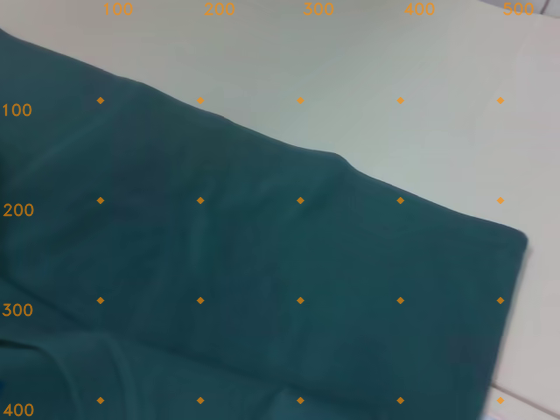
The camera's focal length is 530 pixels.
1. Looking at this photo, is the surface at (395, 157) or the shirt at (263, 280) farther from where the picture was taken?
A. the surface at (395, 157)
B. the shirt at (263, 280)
A
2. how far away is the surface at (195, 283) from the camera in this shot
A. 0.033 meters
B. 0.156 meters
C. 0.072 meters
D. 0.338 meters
D
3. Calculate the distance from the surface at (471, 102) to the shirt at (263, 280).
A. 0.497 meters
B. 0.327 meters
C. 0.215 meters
B
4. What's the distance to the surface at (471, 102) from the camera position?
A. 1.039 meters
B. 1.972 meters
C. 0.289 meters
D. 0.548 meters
D
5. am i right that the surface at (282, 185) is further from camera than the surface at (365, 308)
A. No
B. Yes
B
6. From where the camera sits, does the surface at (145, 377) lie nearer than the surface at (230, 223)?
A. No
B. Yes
B
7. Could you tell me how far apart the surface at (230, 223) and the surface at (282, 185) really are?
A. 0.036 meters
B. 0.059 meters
B
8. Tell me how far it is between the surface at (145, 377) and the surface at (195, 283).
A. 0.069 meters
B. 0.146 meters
A
